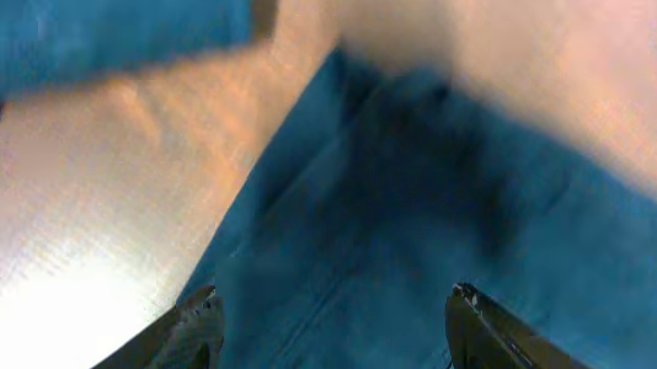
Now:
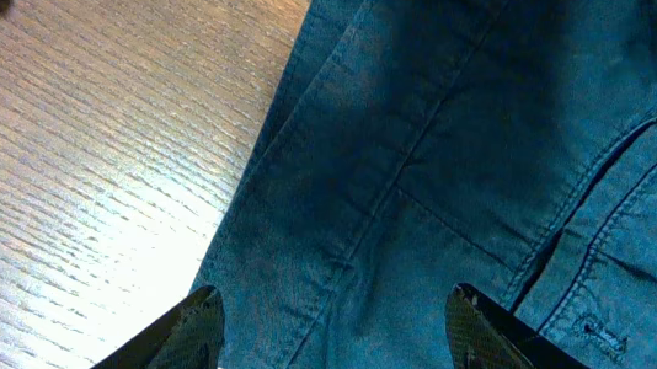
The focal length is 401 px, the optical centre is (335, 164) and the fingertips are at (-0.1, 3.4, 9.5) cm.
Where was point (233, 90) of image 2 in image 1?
[177, 229]
